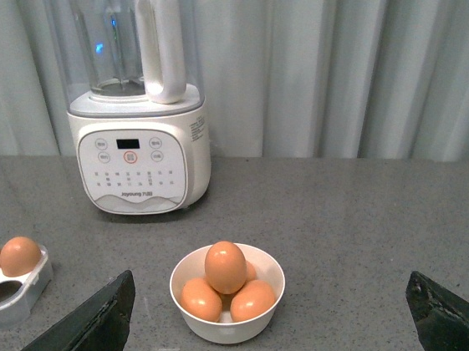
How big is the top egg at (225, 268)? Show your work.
Real size ≈ 5.2 cm
Edges: (225, 241), (225, 293)
Apparent size = 293 - 241 = 52 px
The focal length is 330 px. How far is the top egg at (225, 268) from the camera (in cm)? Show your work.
Distance = focal length · real size / apparent size = 330 · 5.2 / 52 = 33.0 cm
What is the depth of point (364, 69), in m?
0.660
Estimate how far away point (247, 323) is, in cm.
30.1
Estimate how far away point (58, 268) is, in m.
0.430
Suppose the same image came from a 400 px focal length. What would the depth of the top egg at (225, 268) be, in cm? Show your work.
Distance = focal length · real size / apparent size = 400 · 5.2 / 52 = 40.0 cm
